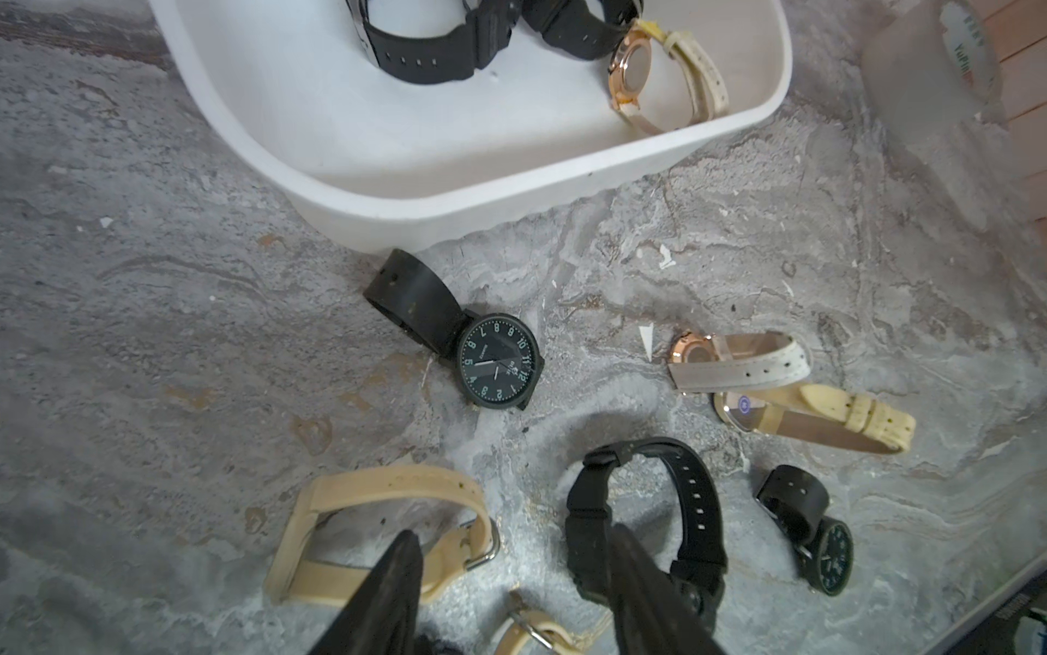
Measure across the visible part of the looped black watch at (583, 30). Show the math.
Actual size ≈ 4.9 cm
Opposite edges: (534, 30), (628, 30)
Size in pixels = 628 - 534 = 94 px
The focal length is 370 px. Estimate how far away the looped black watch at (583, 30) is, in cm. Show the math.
Distance from the camera = focal length * actual size / size in pixels = 370 * 4.9 / 94 = 19.3 cm
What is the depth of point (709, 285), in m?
0.221
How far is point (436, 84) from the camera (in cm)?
16.8
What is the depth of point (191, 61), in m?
0.088
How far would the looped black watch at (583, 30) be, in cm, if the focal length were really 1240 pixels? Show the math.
Distance from the camera = focal length * actual size / size in pixels = 1240 * 4.9 / 94 = 64.6 cm
